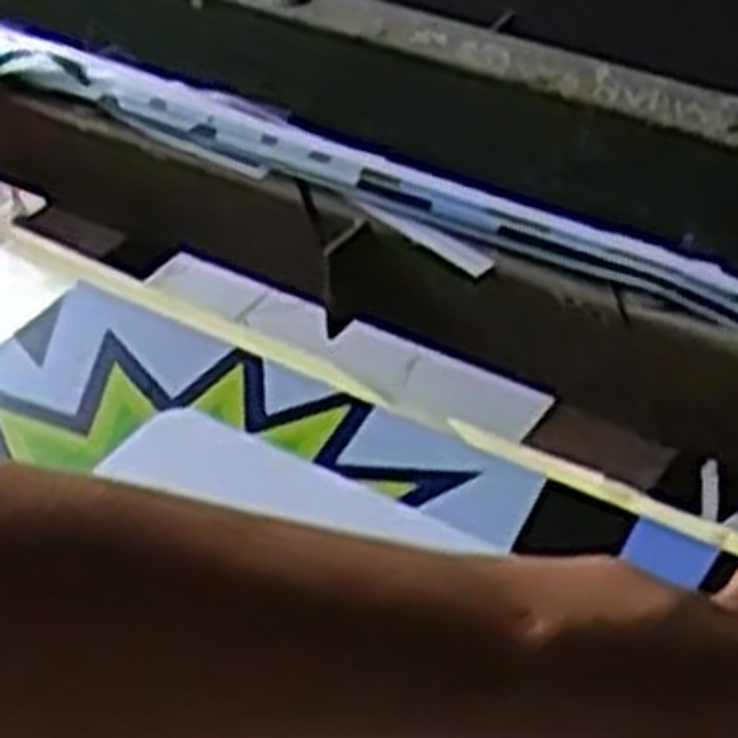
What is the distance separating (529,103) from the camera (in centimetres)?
76.0

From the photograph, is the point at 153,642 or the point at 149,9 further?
the point at 149,9

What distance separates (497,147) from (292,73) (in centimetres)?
12.3

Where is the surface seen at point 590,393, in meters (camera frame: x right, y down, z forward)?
(0.091, 0.010, 0.650)

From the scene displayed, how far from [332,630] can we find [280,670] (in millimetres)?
14

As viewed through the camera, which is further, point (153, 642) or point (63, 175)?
point (63, 175)

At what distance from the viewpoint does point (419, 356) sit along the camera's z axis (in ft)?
2.204

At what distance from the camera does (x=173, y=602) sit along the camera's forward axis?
313mm

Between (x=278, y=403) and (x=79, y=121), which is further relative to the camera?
(x=79, y=121)

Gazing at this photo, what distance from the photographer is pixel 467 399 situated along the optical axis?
2.168 ft

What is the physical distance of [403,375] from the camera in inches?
26.69

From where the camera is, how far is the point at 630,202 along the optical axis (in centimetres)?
76.5

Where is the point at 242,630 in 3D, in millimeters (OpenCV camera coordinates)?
(-26, 53, 321)

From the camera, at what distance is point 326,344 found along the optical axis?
68.7 centimetres

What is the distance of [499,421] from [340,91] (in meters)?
0.247

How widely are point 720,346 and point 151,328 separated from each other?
0.241 metres

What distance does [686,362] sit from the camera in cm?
61.4

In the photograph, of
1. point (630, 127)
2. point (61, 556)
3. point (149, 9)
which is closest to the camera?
point (61, 556)

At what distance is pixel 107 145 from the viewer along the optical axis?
74.6 centimetres

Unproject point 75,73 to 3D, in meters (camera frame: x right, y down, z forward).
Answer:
(-0.141, -0.142, 0.744)

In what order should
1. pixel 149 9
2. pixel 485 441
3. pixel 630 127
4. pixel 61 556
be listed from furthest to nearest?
pixel 149 9, pixel 630 127, pixel 485 441, pixel 61 556

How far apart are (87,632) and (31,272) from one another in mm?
428

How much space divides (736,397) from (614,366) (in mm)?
49
